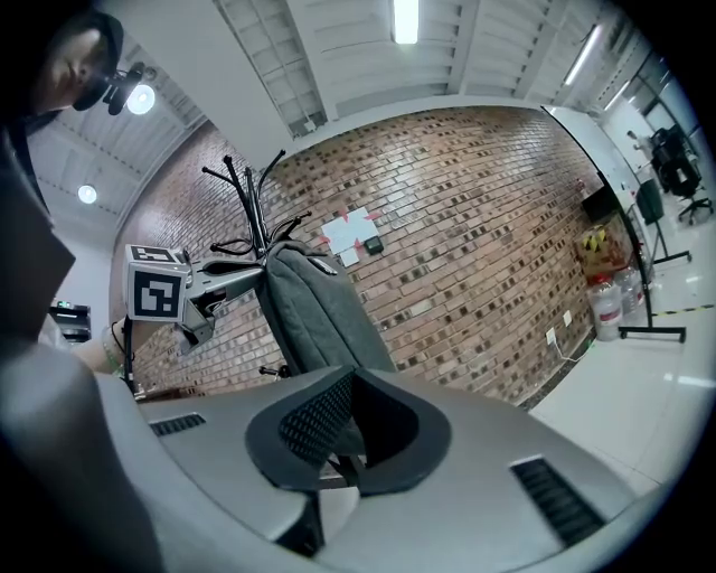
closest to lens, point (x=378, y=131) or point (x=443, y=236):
Point (x=443, y=236)
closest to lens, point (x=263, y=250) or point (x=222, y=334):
Point (x=263, y=250)
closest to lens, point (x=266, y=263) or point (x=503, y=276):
Point (x=266, y=263)
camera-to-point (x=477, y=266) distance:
84.5 centimeters
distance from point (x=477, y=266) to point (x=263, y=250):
104.1 centimeters
